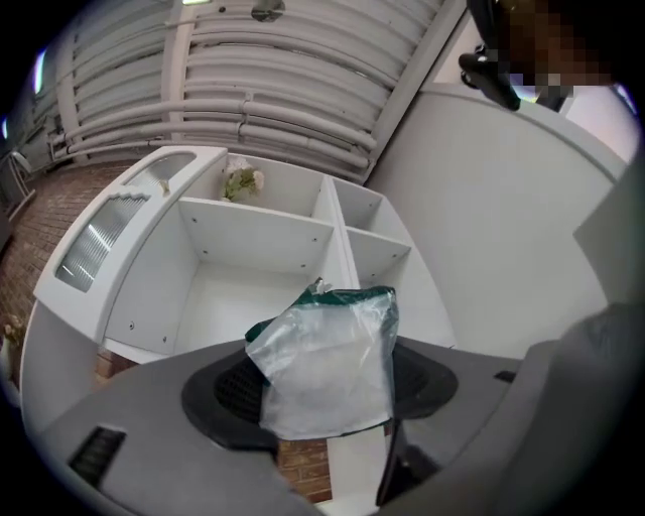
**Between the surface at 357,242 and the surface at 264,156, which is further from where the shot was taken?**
The surface at 264,156.

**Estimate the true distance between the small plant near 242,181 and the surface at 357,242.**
~45.3 cm.

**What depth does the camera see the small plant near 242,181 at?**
~47.5 cm.

